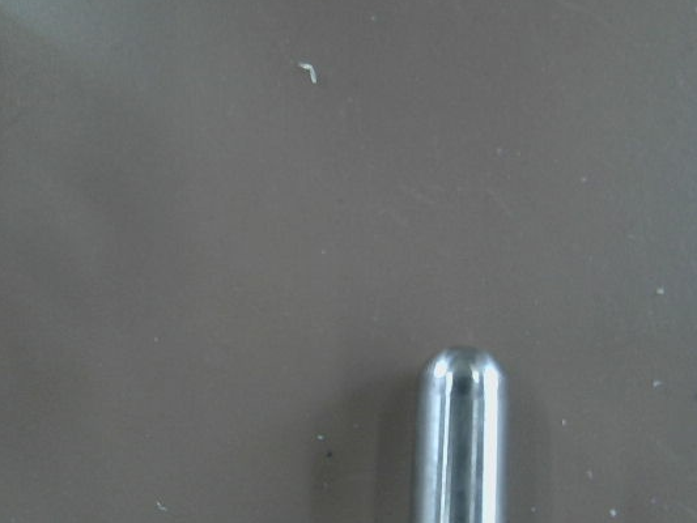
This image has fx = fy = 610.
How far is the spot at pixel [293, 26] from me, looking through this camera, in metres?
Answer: 0.194 metres.
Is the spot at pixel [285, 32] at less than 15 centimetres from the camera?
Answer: No.
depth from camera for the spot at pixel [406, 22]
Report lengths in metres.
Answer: 0.191 metres.
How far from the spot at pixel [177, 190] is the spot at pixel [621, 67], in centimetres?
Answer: 14.0 centimetres.
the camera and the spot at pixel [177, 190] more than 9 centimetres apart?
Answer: Yes.
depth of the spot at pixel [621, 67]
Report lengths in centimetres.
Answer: 18.4 centimetres.
